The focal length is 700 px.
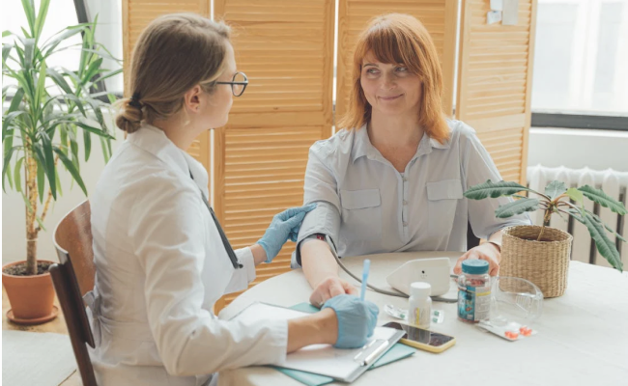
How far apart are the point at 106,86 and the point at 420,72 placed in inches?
95.3

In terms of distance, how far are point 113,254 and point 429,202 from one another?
102cm

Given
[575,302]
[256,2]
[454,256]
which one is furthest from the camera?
[256,2]

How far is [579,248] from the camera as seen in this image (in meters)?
3.36

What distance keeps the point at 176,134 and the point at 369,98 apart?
76 centimetres

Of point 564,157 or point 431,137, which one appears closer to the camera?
point 431,137

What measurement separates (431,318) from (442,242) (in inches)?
24.4

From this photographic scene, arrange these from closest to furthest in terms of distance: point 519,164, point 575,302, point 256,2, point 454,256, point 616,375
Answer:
point 616,375, point 575,302, point 454,256, point 256,2, point 519,164

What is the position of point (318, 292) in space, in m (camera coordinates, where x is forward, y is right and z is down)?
(1.50, 0.01, 0.22)

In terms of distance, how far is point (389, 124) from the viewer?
81.5 inches

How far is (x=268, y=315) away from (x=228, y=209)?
1.40 meters

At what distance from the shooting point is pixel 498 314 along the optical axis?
58.6 inches

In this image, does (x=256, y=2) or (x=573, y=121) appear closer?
(x=256, y=2)

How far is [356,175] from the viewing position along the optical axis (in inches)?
81.0

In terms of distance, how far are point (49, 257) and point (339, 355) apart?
2.85 m

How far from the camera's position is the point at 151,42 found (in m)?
1.32

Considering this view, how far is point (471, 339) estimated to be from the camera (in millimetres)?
1370

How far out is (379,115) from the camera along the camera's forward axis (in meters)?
2.07

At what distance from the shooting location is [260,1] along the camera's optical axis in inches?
105

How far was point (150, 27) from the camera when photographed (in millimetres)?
1339

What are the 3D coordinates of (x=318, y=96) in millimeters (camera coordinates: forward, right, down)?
(2830, 18, -395)

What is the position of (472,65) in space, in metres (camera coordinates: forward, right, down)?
(2.88, 0.66, -0.53)

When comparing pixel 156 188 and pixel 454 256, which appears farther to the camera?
pixel 454 256
